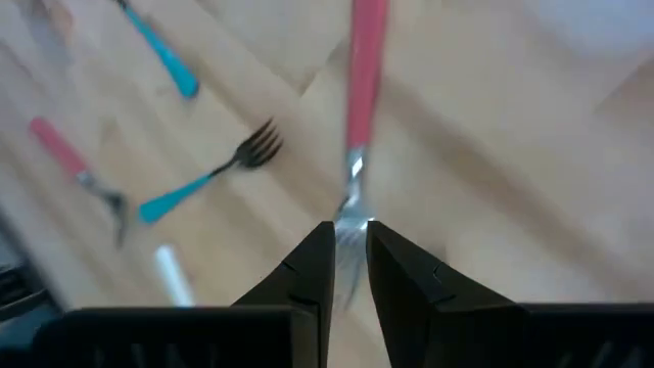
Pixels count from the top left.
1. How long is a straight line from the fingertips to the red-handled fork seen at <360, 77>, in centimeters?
roughly 11.4 centimeters
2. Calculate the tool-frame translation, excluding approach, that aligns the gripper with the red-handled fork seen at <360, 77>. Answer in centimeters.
right by 0.9 centimeters, up by 4.5 centimeters
